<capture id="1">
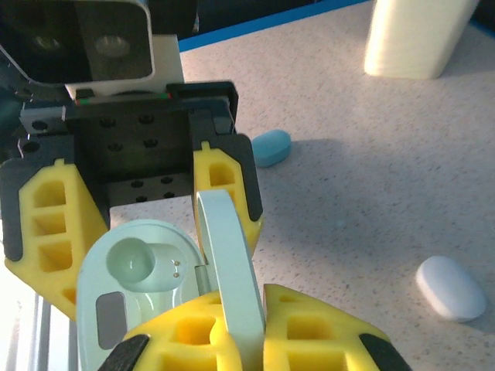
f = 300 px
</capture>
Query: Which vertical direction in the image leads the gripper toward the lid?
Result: up
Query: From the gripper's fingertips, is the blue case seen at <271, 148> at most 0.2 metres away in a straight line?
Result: no
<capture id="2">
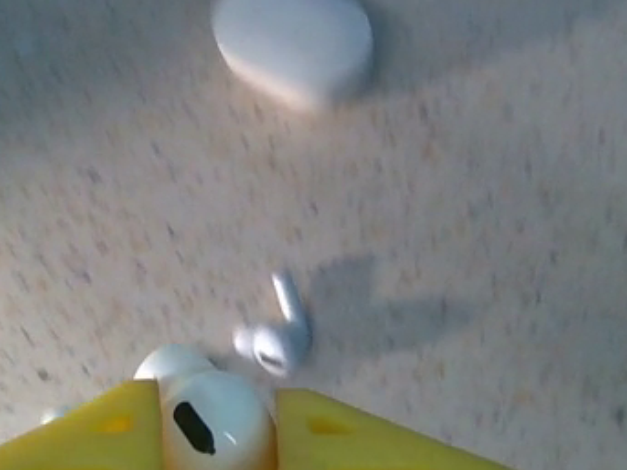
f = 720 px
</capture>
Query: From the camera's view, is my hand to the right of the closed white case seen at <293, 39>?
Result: no
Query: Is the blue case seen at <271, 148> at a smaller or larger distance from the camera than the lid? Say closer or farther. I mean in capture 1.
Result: farther
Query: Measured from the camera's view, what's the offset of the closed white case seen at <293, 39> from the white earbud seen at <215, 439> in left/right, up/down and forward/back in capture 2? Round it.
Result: right: 0.03 metres, then up: 0.07 metres, then forward: 0.16 metres
